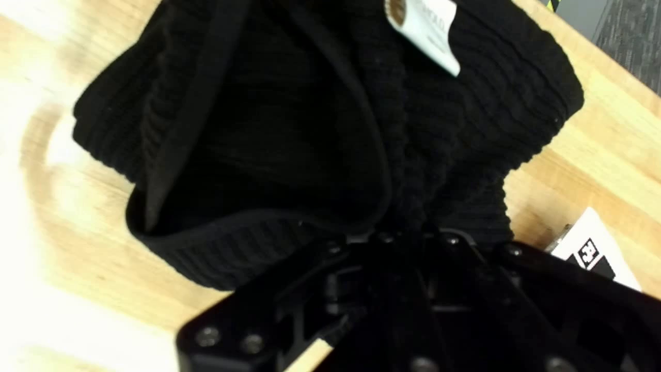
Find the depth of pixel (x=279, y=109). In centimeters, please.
Around 15.9 centimeters.
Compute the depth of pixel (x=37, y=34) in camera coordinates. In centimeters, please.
Estimated at 18.8 centimeters.
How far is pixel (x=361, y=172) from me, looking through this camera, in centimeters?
About 15.1 centimeters from the camera.
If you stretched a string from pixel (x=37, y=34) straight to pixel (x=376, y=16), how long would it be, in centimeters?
Estimated: 16.8 centimeters.
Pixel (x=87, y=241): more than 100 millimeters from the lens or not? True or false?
true
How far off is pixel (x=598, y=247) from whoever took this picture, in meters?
0.258 meters.
